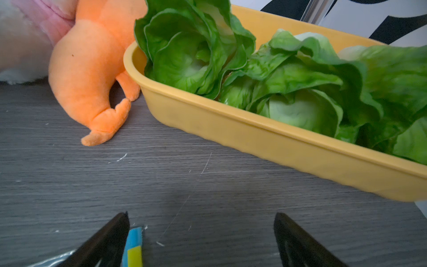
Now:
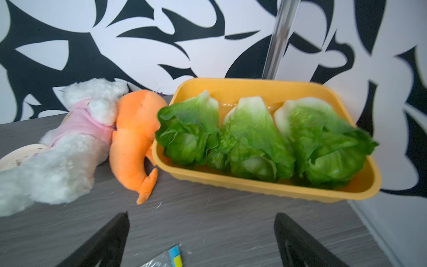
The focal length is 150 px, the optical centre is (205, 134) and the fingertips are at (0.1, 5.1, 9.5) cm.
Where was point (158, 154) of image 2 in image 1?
[134, 64]
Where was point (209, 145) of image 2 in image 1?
[230, 65]
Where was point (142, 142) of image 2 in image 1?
[113, 50]
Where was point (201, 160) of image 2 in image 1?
[209, 93]
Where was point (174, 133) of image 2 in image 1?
[170, 25]
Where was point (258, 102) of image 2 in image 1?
[309, 34]
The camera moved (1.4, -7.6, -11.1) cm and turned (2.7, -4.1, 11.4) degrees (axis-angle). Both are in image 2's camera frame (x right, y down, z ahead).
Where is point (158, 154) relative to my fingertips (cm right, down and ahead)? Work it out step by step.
Same point in image 1: (134, 64)
Lens distortion: small
Without the rotation = (134, 64) rotated by (-2.7, 4.1, -11.4) degrees = (137, 88)
Shift in y = 88 - 154 = -66 px
Pixels from centre = 88 - 134 = -46 px
Depth = (focal length * move down - pixels from centre * move ahead) / shift = (150 * (-7.6) - (-46) * (-11.1)) / (-66) = (-1140 - 510.6) / (-66) = -1650.6 / (-66) = 25.0 cm
Right of the camera ~ -7.9 cm
Down from the camera ~ 3.1 cm
From the fingertips = (right, down, depth) - fingertips = (-7.9, 3.1, 25.0) - (0.1, 5.1, 9.5) = (-8.0, -2.0, 15.5) cm
Would the fingertips close on that exact spot? no
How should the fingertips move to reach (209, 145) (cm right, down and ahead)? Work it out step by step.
Same point in image 1: (230, 65)
Lens distortion: small
Without the rotation = (230, 65) rotated by (-2.7, 4.1, -11.4) degrees = (227, 68)
Shift in y = 68 - 145 = -77 px
Pixels from centre = 68 - 134 = -66 px
Depth = (focal length * move down - pixels from centre * move ahead) / shift = (150 * (-7.6) - (-66) * (-11.1)) / (-77) = (-1140 - 732.6) / (-77) = -1872.6 / (-77) = 24.3 cm
Right of the camera ~ 0.7 cm
Down from the camera ~ 1.6 cm
From the fingertips = (right, down, depth) - fingertips = (0.7, 1.6, 24.3) - (0.1, 5.1, 9.5) = (0.6, -3.5, 14.8) cm
Would the fingertips close on that exact spot? no
